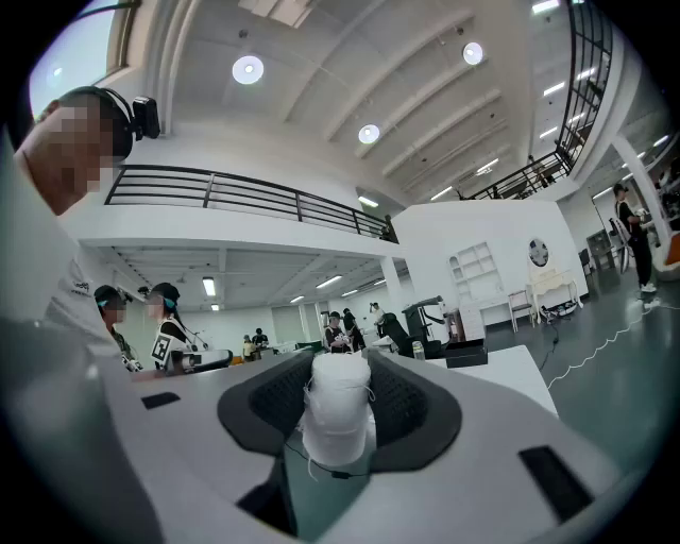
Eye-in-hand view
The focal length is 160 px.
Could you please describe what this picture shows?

A wide-angle view from a gripper holding a white wrapped object in a large, bright indoor space with a railed upper level, where several people are standing or working.

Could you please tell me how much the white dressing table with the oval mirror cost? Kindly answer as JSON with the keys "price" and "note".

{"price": null, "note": "The price can't be told from the photo."}

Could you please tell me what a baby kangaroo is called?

A joey.

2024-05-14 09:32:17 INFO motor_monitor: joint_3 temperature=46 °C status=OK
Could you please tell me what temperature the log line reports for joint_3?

The log line reports 46 °C for joint_3.

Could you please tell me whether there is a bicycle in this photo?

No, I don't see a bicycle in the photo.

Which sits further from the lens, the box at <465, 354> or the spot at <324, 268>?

the spot at <324, 268>

